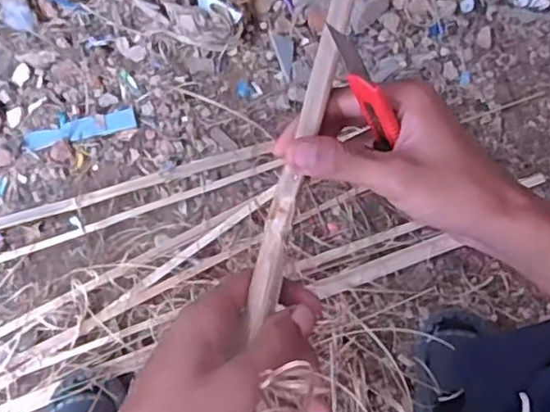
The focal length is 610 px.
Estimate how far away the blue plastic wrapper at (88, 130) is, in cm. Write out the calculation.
Edge pixels: (23, 143), (136, 117)
Physical span ≈ 20.5 cm
Span in the image = √((136 − 23)² + (143 − 117)²) = 116 px
Depth = focal length × physical span / span in the image = 610 × 20.5 / 116 = 107.8 cm
